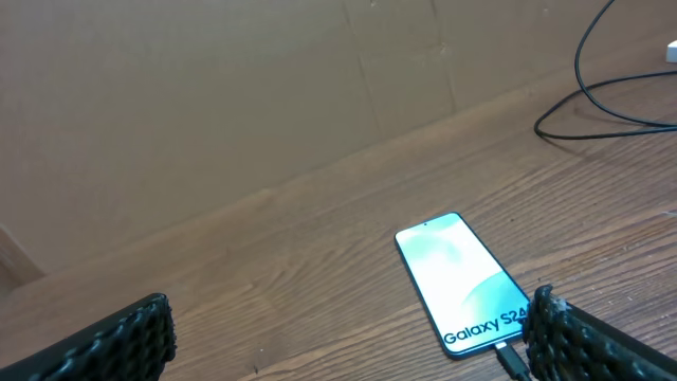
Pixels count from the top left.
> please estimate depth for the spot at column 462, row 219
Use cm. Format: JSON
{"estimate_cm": 36.3}
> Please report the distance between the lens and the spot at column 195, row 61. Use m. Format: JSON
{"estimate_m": 0.531}
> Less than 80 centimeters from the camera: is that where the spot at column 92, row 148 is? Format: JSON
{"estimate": true}
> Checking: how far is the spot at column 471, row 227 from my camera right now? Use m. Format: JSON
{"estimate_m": 0.364}
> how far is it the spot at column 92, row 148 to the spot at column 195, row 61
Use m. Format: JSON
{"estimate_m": 0.221}
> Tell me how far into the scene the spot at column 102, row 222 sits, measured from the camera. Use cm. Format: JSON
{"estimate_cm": 60.2}
